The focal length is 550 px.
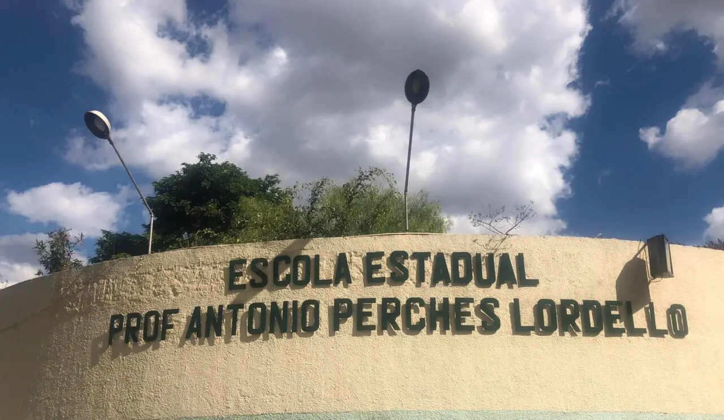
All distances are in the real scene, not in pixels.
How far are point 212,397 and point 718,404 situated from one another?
644 centimetres

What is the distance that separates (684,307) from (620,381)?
1473mm

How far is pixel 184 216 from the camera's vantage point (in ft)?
63.3

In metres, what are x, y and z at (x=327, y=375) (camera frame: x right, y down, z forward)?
(-0.42, 2.02, 6.67)

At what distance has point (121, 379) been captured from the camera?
7.33 metres

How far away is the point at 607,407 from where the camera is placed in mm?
6641

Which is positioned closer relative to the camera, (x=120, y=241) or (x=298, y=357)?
(x=298, y=357)

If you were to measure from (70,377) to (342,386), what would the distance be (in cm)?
408

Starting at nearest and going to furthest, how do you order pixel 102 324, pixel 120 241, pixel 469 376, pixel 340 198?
1. pixel 469 376
2. pixel 102 324
3. pixel 340 198
4. pixel 120 241

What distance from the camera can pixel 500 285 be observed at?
705 centimetres

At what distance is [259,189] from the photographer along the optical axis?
20500mm

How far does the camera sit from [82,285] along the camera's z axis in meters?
8.14

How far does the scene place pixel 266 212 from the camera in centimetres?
1139

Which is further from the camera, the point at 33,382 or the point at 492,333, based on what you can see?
the point at 33,382

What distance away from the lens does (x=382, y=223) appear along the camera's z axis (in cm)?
1035

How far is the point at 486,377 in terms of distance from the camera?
6.61 meters

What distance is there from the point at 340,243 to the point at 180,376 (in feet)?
8.77

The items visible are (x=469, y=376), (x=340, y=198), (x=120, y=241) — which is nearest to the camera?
(x=469, y=376)

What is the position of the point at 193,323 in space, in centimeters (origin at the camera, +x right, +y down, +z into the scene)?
(-223, 150, 722)

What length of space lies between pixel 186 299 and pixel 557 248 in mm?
5044

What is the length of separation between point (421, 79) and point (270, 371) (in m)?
4.40

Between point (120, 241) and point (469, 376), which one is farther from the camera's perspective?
point (120, 241)

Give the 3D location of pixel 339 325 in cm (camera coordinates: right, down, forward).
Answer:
(-28, 145, 684)
